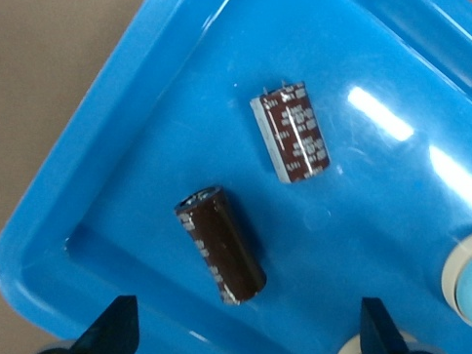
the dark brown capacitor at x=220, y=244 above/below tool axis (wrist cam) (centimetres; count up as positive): +2.3
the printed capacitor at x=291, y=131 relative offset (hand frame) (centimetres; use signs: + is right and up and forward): (+1.9, +8.1, +2.9)
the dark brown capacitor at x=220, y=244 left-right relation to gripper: left
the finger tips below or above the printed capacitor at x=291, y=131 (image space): below
